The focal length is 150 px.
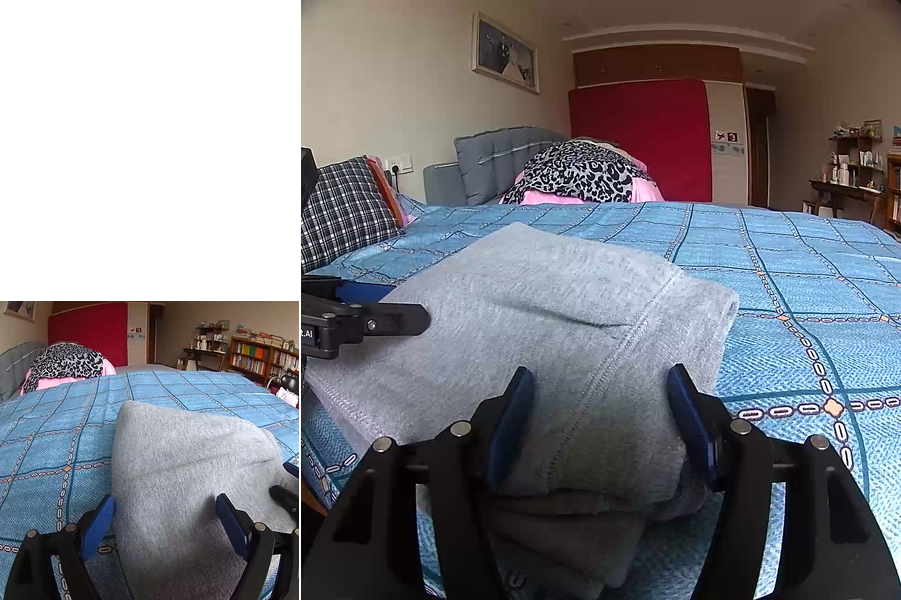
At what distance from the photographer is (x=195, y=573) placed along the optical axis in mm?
72

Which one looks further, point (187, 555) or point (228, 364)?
point (228, 364)

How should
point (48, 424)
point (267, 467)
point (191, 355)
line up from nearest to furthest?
point (267, 467)
point (48, 424)
point (191, 355)

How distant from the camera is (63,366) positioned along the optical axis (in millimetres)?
823

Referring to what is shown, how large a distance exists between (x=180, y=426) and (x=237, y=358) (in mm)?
2851

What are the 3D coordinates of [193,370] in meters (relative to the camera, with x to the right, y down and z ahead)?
(1.012, -1.973, 3.227)

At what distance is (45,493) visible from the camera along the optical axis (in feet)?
0.546

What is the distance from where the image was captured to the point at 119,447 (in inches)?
6.25

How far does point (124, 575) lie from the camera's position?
98 millimetres

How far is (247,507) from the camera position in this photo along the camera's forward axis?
0.113 m

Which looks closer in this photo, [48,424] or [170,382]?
[48,424]

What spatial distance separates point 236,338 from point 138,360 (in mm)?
2493

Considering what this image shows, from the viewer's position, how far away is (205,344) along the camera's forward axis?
246.8 cm

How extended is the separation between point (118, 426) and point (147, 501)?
0.111 metres

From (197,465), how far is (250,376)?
273.9 centimetres

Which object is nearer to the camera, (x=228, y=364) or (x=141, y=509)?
(x=141, y=509)

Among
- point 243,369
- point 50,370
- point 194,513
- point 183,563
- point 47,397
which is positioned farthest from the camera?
point 243,369

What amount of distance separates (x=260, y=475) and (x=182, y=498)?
0.329ft

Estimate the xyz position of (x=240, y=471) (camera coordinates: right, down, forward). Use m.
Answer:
(0.093, 0.021, 0.134)

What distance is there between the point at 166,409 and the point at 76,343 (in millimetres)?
2582

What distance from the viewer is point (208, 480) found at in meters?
0.124

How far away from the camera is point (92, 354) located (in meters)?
0.887

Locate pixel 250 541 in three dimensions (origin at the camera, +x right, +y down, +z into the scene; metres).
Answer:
(0.052, 0.048, 0.056)
